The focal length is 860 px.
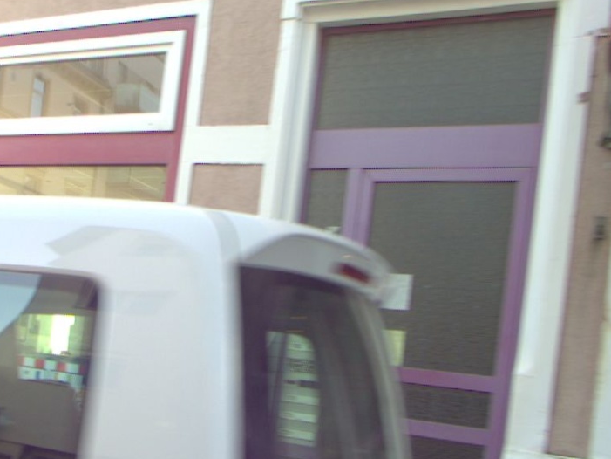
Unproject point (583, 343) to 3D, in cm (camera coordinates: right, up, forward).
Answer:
(146, -62, 508)

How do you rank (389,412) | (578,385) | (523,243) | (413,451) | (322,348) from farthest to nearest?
(523,243) → (578,385) → (413,451) → (389,412) → (322,348)

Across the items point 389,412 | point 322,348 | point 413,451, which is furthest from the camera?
point 413,451

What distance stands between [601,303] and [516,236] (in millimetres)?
615

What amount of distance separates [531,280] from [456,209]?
61cm

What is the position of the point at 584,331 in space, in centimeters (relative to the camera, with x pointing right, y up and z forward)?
(146, -55, 508)

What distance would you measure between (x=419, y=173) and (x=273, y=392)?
4.22 meters

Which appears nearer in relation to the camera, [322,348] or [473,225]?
[322,348]

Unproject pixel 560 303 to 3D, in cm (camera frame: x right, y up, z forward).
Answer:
(135, -42, 516)

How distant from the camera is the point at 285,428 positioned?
157cm

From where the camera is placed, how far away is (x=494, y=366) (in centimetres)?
537

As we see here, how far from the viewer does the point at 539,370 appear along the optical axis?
512cm

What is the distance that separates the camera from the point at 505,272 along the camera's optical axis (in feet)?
17.8

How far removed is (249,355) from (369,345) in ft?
2.29

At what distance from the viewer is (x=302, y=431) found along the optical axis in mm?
1721

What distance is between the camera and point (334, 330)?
221cm

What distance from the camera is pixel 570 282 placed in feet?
16.9

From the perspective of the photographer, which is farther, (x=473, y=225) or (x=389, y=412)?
(x=473, y=225)

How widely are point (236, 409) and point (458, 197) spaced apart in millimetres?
4208

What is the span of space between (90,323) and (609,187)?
4248 millimetres

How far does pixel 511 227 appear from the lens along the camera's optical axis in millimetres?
5482

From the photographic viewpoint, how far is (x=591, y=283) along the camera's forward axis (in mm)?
5118

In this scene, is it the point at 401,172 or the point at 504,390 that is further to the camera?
the point at 401,172
